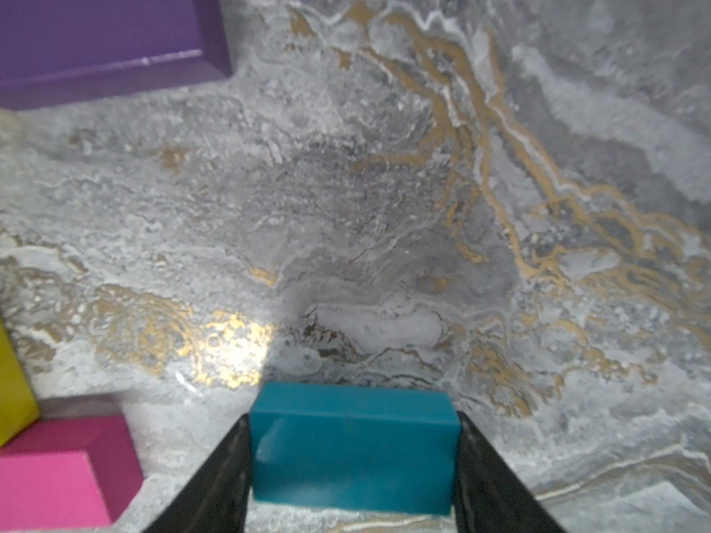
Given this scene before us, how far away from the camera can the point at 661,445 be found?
0.341 feet

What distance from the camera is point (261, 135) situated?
0.083 m

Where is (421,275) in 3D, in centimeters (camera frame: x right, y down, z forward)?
(2.0, 0.2, 9.1)

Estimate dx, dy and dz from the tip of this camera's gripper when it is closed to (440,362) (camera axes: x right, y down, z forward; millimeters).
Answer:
(27, -20, 2)

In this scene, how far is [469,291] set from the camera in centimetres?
9.2

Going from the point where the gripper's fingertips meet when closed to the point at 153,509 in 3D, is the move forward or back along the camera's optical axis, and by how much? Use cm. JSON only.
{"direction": "forward", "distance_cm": 2.0}

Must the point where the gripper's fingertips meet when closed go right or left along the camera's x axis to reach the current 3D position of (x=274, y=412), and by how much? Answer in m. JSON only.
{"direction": "left", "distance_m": 0.023}

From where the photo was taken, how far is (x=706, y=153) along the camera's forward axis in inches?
3.27

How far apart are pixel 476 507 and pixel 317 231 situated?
0.082 meters

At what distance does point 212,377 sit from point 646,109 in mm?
148

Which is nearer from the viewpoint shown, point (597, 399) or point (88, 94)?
point (88, 94)

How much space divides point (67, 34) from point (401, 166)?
81mm

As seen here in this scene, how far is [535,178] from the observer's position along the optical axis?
85mm

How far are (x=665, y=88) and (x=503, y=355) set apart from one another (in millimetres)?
81

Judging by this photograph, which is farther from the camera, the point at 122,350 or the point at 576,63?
the point at 122,350

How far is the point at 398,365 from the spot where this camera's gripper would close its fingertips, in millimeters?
23

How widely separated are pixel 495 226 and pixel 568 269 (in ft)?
0.086

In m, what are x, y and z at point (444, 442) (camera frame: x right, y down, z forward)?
(0.025, 0.046, 0.084)

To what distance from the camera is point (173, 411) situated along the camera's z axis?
0.104 meters

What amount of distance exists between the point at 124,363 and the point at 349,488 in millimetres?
82

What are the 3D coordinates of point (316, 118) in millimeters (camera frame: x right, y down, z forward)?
(-11, -38, 82)

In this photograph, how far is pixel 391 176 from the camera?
85 millimetres

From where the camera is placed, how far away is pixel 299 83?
0.080 metres

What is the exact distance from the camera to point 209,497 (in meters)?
0.066
